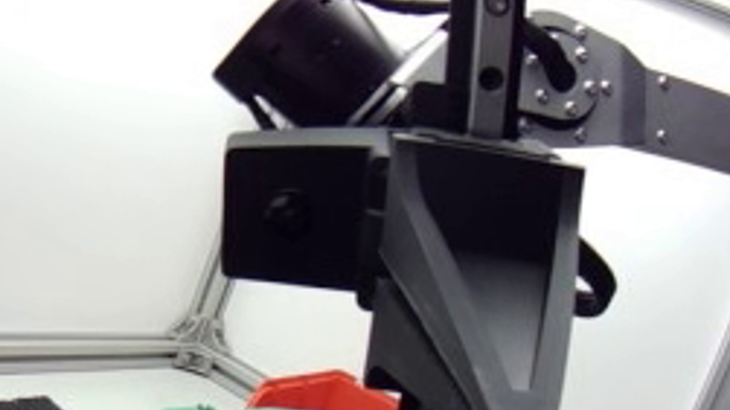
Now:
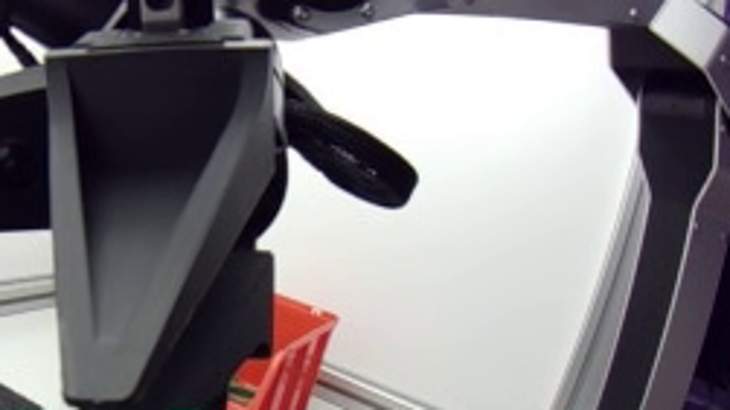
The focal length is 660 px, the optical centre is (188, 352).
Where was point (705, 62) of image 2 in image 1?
out of view
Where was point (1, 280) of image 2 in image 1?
[105, 334]
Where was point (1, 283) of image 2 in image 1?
[105, 337]
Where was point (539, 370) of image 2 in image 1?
out of view
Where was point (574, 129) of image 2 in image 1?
[688, 259]
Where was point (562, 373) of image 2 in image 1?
out of view
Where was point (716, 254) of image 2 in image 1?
out of view
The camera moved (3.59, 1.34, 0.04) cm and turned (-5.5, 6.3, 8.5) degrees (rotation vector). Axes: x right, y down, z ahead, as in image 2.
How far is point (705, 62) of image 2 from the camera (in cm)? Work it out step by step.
Match in image 1: out of view, so can't triangulate
Estimated depth ≈ 23.1 cm
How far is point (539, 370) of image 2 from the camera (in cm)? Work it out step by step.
Match in image 1: out of view, so can't triangulate
Estimated depth ≈ 73.3 cm
